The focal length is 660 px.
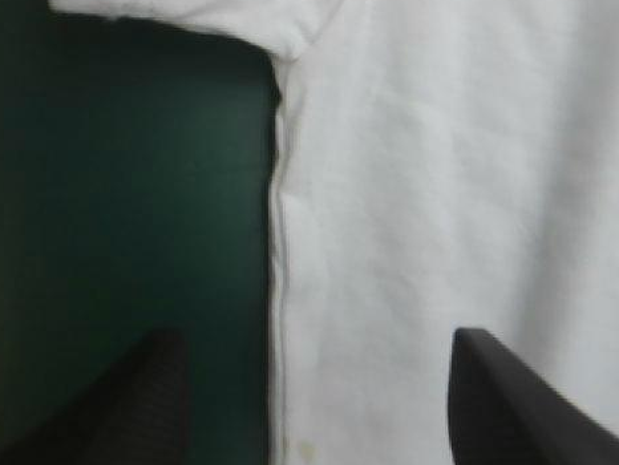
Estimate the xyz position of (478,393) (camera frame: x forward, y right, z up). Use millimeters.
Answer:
(102, 26, -25)

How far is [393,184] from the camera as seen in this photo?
0.193 metres

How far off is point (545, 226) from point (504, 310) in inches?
1.14

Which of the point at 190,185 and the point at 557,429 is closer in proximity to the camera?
the point at 557,429

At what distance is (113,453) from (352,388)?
12.0cm

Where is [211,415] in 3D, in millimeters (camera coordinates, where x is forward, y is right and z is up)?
(186, -27, -51)

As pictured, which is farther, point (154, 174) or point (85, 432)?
point (154, 174)

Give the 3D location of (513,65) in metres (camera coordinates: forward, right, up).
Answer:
(0.201, 0.063, 0.052)

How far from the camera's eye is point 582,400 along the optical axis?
0.678ft

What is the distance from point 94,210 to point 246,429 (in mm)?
74

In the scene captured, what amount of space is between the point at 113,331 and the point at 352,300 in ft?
0.221

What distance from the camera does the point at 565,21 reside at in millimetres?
204

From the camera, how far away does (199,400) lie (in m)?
0.185

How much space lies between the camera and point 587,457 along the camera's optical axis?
3.04 inches

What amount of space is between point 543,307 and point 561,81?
0.071 metres

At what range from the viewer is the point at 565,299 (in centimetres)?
20.5

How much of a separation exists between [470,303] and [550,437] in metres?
0.121

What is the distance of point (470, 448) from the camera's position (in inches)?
4.23

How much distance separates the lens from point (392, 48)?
0.633 feet

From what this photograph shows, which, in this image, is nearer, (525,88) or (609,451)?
(609,451)

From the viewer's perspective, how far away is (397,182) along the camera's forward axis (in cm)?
19.3
